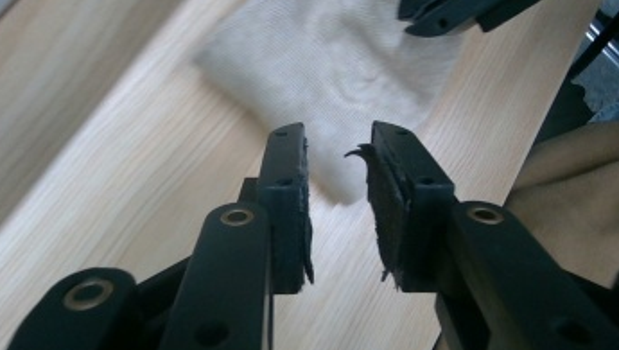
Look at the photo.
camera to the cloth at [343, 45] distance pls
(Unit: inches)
6.7 inches.

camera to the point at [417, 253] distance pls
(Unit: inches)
3.1 inches.

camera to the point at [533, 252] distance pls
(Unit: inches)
2.4 inches.

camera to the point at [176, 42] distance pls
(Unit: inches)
6.1 inches.

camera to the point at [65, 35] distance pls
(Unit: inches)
5.7 inches.

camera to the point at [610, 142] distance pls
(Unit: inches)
10.6 inches.

